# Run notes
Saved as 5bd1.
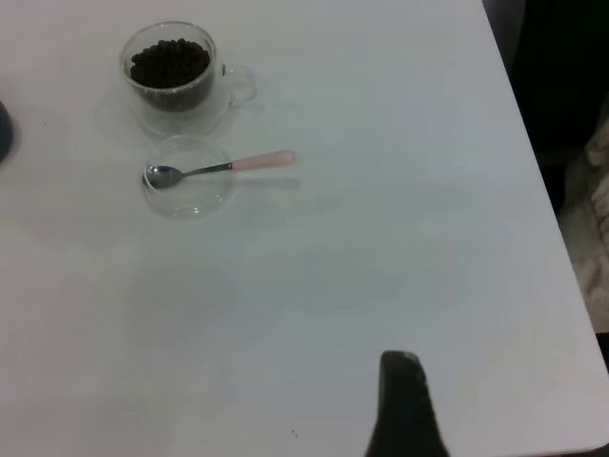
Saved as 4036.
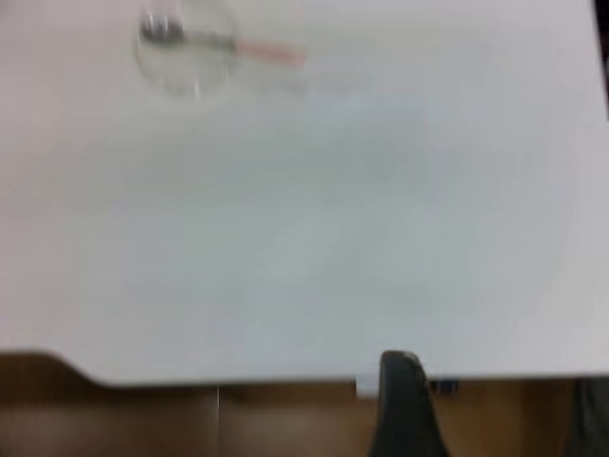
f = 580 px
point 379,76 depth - 48.3 cm
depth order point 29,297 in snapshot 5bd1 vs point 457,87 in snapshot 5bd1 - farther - Point 457,87 in snapshot 5bd1
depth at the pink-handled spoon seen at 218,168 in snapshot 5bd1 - 55.9 cm
